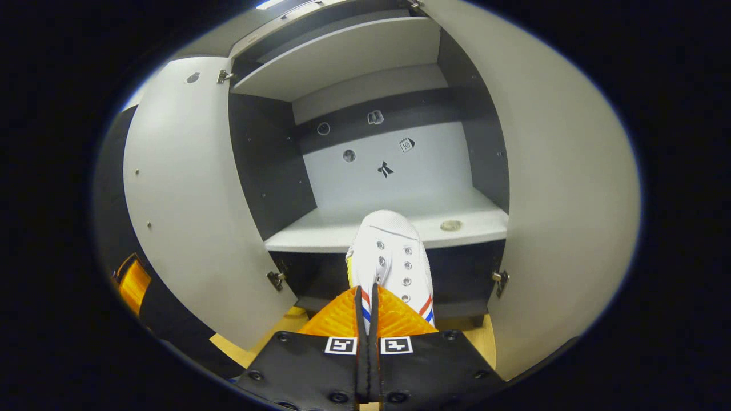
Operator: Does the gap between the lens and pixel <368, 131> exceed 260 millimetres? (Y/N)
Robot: Y
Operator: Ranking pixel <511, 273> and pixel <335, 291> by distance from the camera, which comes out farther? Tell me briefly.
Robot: Pixel <335, 291> is further.
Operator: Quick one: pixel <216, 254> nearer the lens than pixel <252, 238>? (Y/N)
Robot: Y
